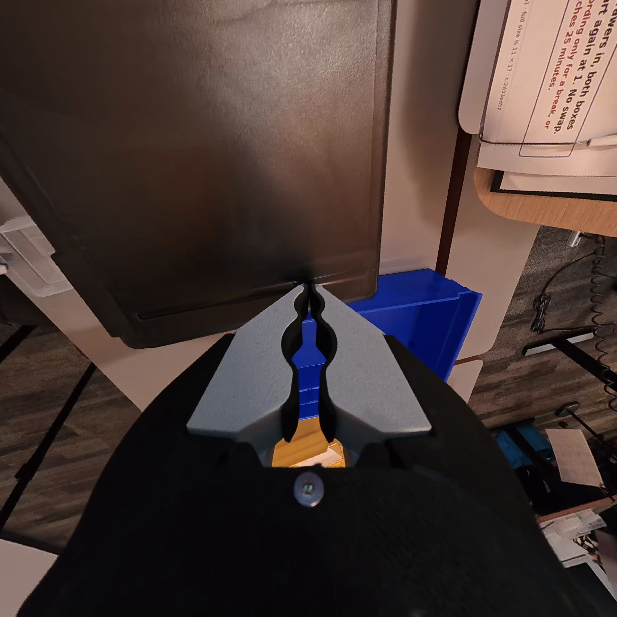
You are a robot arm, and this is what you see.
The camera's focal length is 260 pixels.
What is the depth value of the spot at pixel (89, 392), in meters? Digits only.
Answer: 1.393
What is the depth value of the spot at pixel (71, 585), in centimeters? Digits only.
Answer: 4.1
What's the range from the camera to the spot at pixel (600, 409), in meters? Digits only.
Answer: 2.921
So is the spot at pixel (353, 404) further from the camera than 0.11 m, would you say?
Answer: no
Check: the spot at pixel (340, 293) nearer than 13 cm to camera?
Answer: no
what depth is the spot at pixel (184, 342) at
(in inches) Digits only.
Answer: 16.8
